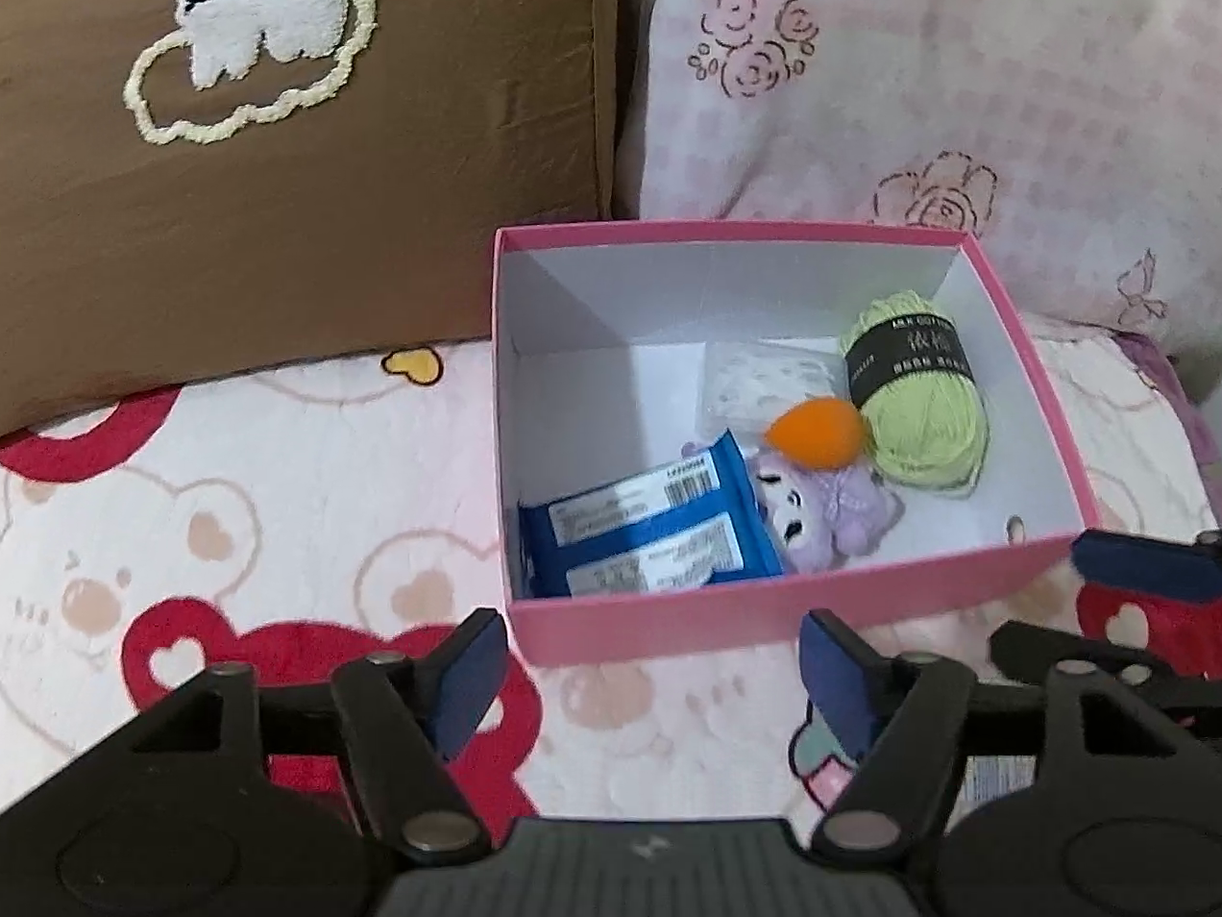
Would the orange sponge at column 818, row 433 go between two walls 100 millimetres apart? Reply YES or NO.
YES

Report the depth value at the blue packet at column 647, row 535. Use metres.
Its depth is about 0.372 metres.

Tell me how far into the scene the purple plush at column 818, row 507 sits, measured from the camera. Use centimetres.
38.1 centimetres from the camera.

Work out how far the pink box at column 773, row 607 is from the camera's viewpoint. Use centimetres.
Depth: 30.9 centimetres.

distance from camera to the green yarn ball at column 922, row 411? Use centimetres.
That's 38.4 centimetres.

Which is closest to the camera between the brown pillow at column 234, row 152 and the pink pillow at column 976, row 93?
The brown pillow is nearer the lens.

